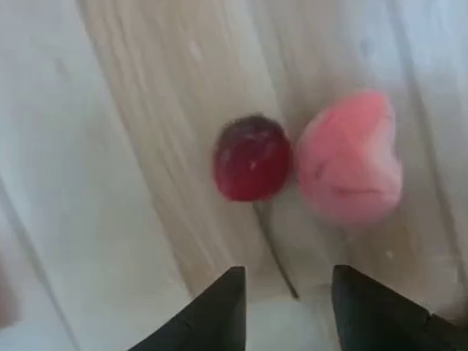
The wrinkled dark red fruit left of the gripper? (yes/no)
yes
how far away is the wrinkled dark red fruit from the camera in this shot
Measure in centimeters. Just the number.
9.7
